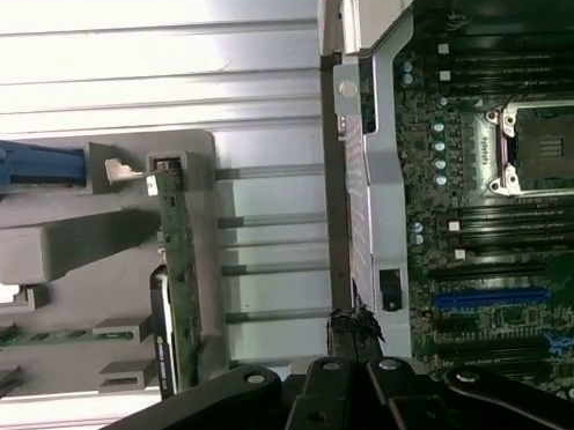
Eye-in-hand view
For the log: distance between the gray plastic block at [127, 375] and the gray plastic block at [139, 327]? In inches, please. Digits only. 1.5
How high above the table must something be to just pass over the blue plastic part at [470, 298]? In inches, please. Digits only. 1.1
